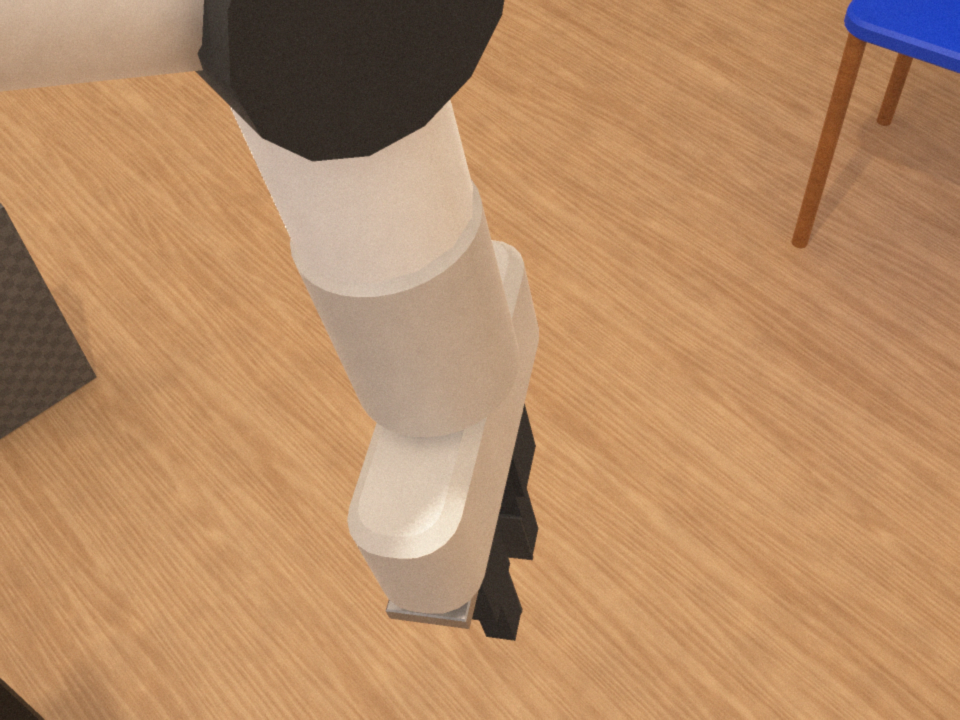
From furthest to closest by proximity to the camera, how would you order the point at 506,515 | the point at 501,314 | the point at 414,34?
1. the point at 506,515
2. the point at 501,314
3. the point at 414,34

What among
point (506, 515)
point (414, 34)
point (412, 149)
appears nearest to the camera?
point (414, 34)

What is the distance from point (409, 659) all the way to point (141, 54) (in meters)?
1.347

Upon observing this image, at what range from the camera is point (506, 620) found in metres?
0.367

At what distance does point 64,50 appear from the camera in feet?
0.509

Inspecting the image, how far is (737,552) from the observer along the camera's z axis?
4.958 feet

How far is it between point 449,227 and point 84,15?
0.096m

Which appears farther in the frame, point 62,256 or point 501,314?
point 62,256

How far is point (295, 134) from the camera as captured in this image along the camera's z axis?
0.183 meters

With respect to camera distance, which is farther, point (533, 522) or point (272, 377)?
point (272, 377)

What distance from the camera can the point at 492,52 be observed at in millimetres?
2228

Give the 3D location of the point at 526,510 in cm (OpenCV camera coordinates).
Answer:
(1.7, 5.4, 38.5)

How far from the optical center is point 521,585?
4.900ft

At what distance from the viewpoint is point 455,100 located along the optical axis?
7.015 feet

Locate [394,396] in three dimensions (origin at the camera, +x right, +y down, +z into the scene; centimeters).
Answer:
(-2.1, 0.9, 26.6)

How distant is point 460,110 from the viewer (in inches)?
83.42

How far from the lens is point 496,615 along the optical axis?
1.114 ft

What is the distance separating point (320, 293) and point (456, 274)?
31 millimetres

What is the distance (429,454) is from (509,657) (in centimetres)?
121.2

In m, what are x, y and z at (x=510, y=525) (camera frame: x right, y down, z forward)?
(0.011, 0.059, 0.381)

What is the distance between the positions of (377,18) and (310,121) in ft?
0.068

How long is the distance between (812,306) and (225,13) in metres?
1.724

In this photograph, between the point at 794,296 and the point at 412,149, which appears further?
the point at 794,296
